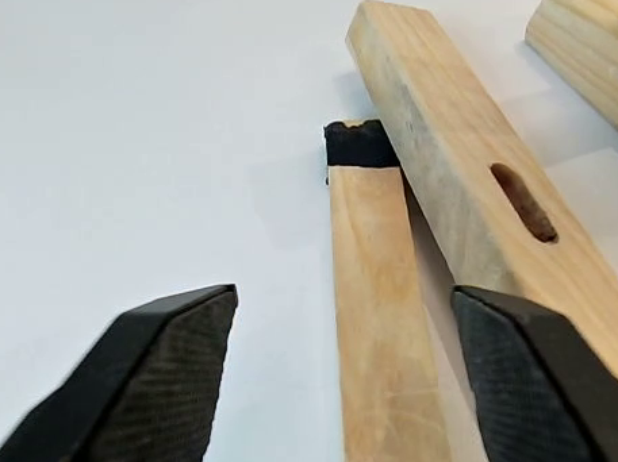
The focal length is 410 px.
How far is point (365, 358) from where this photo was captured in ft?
0.343

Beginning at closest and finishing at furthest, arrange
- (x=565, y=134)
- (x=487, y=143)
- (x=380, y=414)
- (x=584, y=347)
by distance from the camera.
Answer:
(x=584, y=347)
(x=380, y=414)
(x=487, y=143)
(x=565, y=134)

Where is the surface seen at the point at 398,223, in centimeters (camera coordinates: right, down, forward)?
(2.9, -0.2, 13.3)

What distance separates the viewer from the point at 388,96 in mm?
157

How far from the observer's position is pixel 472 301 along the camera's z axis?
0.082 metres

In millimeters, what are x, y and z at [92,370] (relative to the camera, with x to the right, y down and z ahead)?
(-32, 21, 62)

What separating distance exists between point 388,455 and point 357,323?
3.4cm

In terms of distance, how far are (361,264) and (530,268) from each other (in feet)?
0.152

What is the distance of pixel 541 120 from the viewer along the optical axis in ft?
0.570

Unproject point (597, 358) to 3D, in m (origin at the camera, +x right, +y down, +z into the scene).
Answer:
(0.043, 0.019, 0.057)

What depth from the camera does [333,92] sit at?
19.5 centimetres

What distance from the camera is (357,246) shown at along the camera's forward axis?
127mm

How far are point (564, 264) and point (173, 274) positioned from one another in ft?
0.393

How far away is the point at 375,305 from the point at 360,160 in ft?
0.197

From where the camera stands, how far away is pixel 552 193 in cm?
12.0

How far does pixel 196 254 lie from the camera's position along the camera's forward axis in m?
0.146

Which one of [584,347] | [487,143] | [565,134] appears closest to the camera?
[584,347]

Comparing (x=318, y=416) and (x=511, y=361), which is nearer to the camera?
(x=511, y=361)

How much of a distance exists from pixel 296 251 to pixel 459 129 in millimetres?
68

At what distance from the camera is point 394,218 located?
0.134 meters

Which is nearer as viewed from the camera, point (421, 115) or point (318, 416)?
point (318, 416)

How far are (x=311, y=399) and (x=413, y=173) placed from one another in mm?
81

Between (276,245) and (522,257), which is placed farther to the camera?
(276,245)
